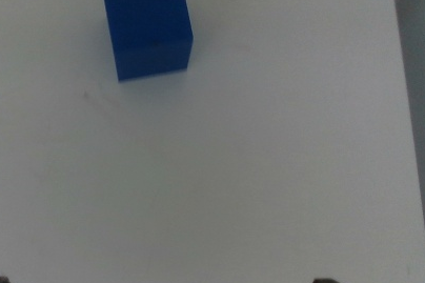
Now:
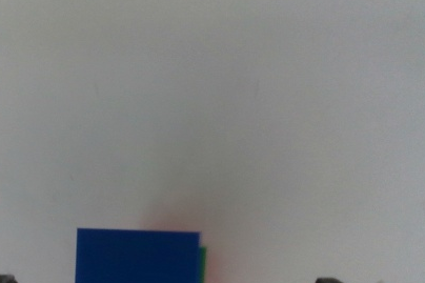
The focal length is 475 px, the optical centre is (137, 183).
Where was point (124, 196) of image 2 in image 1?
out of view
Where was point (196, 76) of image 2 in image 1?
out of view
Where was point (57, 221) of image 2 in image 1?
out of view
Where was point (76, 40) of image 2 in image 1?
out of view
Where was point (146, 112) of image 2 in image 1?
out of view
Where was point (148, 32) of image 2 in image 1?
out of view
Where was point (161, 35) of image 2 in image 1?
out of view
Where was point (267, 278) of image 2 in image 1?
out of view
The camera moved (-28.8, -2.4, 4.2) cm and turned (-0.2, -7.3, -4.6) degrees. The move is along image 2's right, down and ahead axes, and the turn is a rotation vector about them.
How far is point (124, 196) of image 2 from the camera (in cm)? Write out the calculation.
Same point in image 1: out of view, so can't triangulate
Depth ≈ 33.2 cm
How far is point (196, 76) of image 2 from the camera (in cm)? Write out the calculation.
Same point in image 1: out of view, so can't triangulate
Depth ≈ 33.6 cm
